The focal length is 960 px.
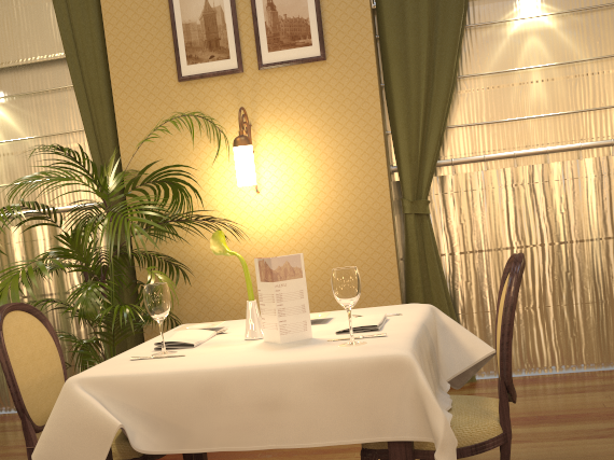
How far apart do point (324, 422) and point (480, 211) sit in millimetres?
3400

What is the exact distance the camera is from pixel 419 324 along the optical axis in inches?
124

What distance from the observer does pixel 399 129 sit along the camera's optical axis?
5721mm

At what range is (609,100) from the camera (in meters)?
5.70

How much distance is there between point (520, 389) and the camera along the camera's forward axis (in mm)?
5402

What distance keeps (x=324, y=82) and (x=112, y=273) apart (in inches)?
66.4

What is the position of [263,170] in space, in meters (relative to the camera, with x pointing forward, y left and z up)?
(5.85, 0.27, 0.36)

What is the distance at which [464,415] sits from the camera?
2.94 m

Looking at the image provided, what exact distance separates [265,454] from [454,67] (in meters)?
2.51

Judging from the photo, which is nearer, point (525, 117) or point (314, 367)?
point (314, 367)

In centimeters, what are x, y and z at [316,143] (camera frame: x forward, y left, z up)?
(579, -5, 51)

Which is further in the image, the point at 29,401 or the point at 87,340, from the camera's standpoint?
the point at 87,340

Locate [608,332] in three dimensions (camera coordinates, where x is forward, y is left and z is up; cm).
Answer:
(571, -179, -61)

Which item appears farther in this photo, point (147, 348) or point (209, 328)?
point (209, 328)

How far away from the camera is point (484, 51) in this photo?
5.81 meters

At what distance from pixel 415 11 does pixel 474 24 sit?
38cm

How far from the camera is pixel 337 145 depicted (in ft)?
18.9

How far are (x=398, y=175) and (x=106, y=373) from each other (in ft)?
11.3

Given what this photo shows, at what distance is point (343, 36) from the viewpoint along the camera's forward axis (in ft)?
18.8

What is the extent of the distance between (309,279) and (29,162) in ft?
6.84

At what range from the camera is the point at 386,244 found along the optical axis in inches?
226

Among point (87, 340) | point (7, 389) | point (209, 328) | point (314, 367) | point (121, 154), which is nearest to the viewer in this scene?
point (314, 367)

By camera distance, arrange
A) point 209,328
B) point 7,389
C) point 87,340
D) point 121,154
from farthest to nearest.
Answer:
point 7,389 → point 121,154 → point 87,340 → point 209,328
